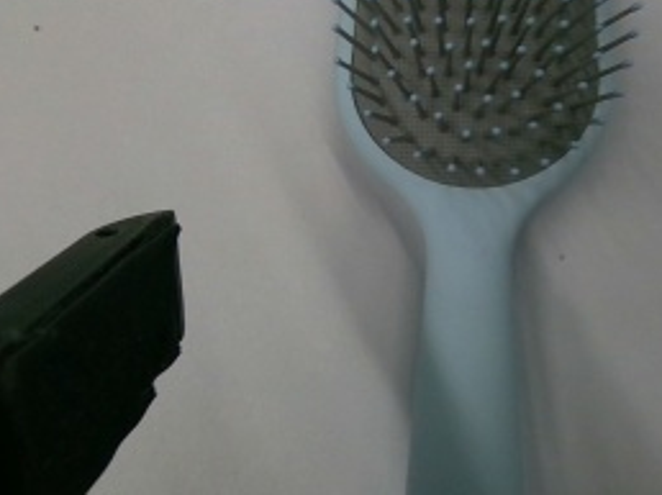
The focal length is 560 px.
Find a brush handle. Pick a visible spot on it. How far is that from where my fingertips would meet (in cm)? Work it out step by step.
Where the fingertips would meet: at (440, 230), depth ≈ 11.2 cm
Brush handle: at (468, 450), depth ≈ 12.5 cm
Ahead = object depth - fingertip depth = 12.5 - 11.2 = 1.3 cm
Right of the fingertips ≈ 0.7 cm
Down from the fingertips ≈ 5.1 cm
Distance = sqrt(ahead^2 + right^2 + down^2) = sqrt(1.3^2 + 0.7^2 + 5.1^2) = 5.3 cm
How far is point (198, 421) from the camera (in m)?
0.144
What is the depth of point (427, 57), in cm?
13.3
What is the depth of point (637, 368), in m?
0.138
